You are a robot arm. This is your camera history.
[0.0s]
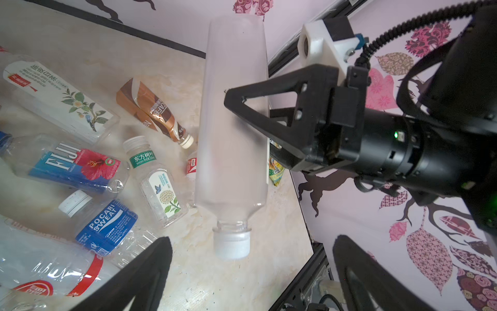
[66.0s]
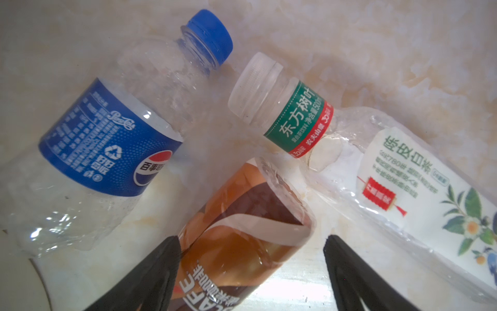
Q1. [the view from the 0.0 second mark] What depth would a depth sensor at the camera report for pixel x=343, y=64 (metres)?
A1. 0.151 meters

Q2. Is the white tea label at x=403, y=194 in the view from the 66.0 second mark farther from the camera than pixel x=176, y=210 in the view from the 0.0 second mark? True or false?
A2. False

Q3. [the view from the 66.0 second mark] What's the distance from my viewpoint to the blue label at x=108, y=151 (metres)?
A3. 0.087 meters

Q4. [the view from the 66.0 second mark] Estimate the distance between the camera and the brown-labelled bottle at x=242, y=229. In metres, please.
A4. 0.089 meters

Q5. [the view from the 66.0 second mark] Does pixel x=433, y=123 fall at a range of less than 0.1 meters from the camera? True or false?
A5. False

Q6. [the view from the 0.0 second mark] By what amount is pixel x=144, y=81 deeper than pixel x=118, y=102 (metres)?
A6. 0.079 meters

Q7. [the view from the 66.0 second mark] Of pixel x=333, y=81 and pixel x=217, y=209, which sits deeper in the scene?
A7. Pixel x=333, y=81

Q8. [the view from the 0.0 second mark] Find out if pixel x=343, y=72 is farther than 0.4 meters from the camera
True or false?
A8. False

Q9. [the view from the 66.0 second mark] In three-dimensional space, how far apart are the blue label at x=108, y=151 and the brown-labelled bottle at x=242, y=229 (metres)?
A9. 0.077 meters

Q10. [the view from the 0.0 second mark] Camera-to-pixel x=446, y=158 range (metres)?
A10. 0.128 meters

